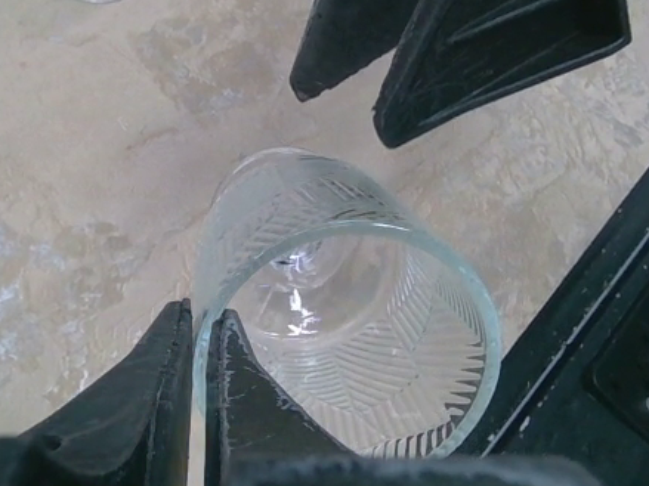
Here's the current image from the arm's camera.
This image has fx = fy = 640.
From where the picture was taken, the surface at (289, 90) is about 0.409 metres away.
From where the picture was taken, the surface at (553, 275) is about 0.418 metres away.
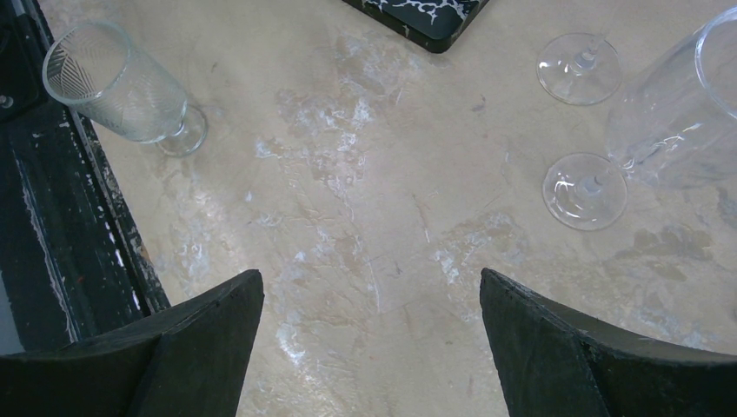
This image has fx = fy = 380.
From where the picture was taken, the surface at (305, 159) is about 0.353 metres away.
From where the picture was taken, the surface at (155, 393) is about 0.074 metres away.
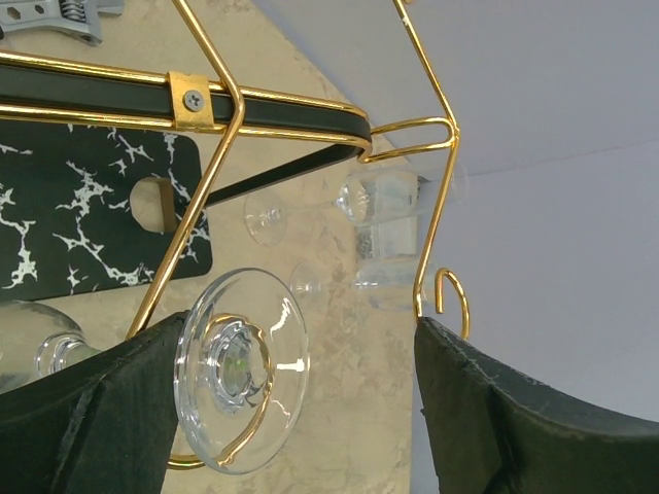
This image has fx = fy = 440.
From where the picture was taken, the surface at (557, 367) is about 0.778 metres away.
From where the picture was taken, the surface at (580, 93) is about 0.698 metres away.
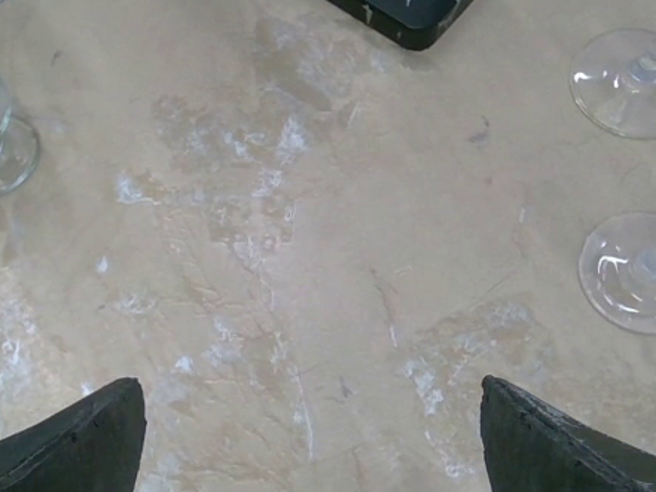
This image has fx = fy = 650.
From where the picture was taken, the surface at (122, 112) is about 0.401 metres away.
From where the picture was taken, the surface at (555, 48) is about 0.398 metres away.
